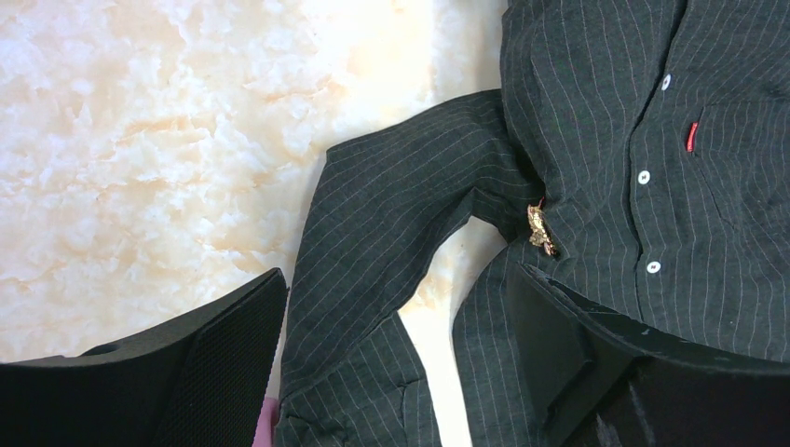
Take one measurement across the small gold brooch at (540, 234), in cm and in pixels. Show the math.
Actual span ≈ 3.5 cm
Opposite edges: (533, 205), (545, 252)
Span in the image = √((545 − 533)² + (252 − 205)²) = 49 px
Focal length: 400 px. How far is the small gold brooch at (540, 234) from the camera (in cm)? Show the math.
Distance from the camera = focal length × actual span ÷ span in the image = 400 × 3.5 ÷ 49 = 28.6 cm
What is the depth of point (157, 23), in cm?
34.7
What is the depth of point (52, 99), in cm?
33.4
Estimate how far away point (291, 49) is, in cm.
35.5
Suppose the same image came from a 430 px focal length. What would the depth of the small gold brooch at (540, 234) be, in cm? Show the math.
Distance from the camera = focal length × actual span ÷ span in the image = 430 × 3.5 ÷ 49 = 30.7 cm
